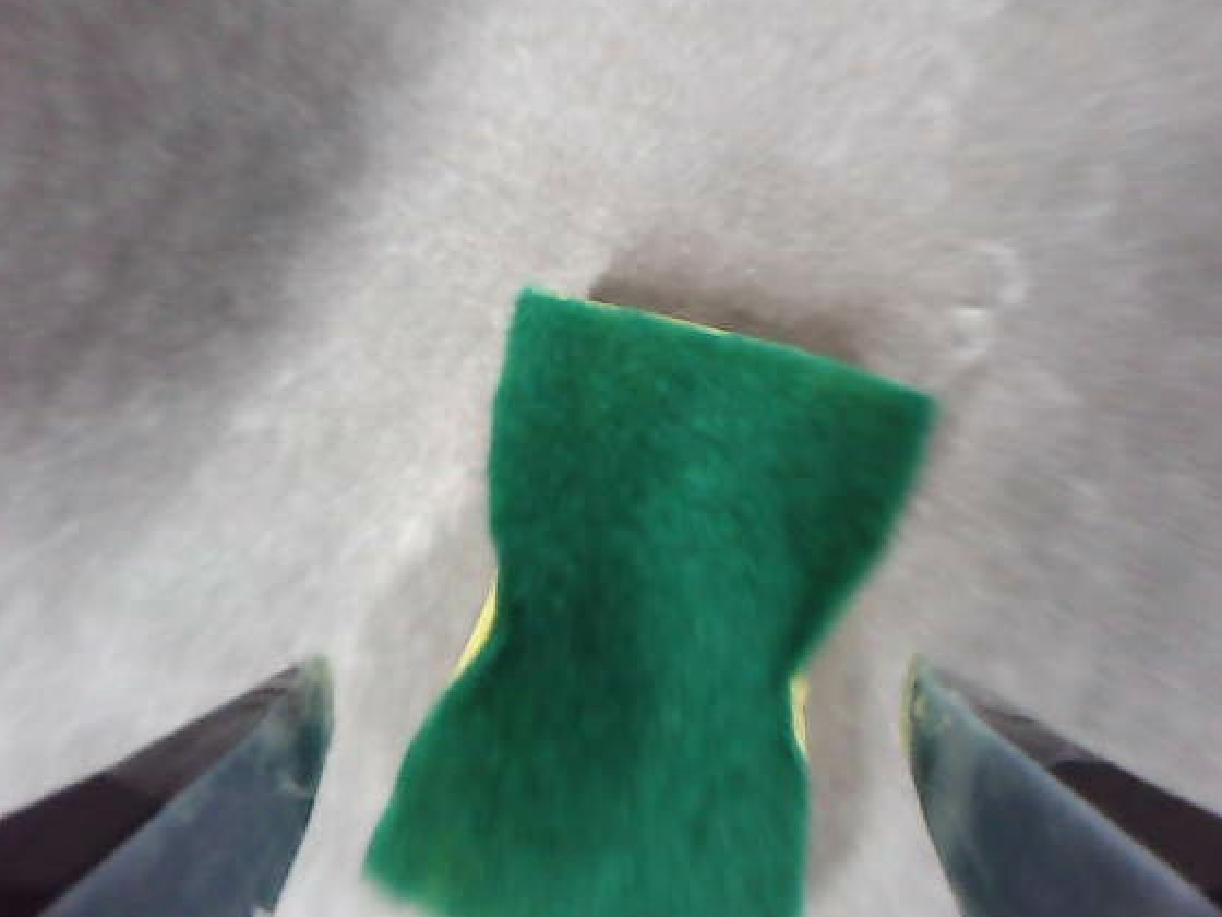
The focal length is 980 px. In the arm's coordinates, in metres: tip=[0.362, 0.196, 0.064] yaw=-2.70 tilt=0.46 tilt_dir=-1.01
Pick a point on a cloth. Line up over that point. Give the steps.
Cloth: at (660, 649)
Spot straight below the gripper: (624, 671)
Offset right in the image ≈ 0.006 m
Offset up in the image ≈ 0.004 m
Image right, in the arm's axes = (cos(yaw), sin(yaw)) = (cos(-2.70), sin(-2.70)) = (-0.904, -0.427)
Image up, in the arm's axes = (-sin(yaw), cos(yaw)) = (0.427, -0.904)
Move = offset right × image right + offset up × image up = 0.006 × (-0.904, -0.427) + 0.004 × (0.427, -0.904) = (-0.004, -0.006) m
Goal = tip + move = (0.362, 0.196) + (-0.004, -0.006) = (0.358, 0.190) m
Distance to move = √((-0.004)² + (-0.006)²) = 0.007 m
Lined up already (within 0.02 m)? 0.007 < 0.02, so yes
